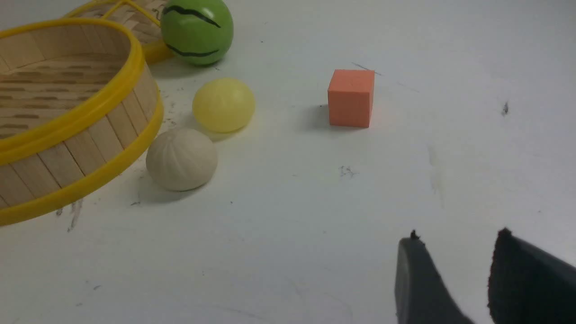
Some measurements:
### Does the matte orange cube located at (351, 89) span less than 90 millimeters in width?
Yes

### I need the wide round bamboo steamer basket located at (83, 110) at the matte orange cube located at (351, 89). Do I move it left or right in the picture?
Right

